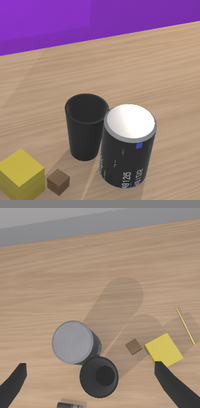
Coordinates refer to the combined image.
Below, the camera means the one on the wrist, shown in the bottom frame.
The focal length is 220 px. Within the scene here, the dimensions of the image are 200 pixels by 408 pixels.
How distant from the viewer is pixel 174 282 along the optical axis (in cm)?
48.7

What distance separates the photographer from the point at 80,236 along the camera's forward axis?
555mm

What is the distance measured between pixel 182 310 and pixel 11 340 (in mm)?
387

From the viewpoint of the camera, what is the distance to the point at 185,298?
0.475 metres

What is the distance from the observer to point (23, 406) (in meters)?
0.459

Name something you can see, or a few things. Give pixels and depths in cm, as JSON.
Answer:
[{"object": "cup", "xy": [98, 377], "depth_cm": 45.1}, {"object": "block", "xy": [163, 350], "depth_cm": 40.2}, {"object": "can", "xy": [75, 342], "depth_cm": 36.9}, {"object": "battery", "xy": [69, 407], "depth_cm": 43.3}]

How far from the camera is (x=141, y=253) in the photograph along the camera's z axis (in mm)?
517

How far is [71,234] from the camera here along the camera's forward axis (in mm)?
820

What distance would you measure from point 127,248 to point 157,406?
1.132 ft

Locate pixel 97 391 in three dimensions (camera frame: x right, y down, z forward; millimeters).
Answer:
(-5, 146, 390)

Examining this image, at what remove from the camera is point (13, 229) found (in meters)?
0.765

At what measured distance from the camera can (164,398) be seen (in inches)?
16.89

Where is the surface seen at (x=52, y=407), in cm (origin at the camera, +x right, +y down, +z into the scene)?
(-9.9, 20.4, 45.2)
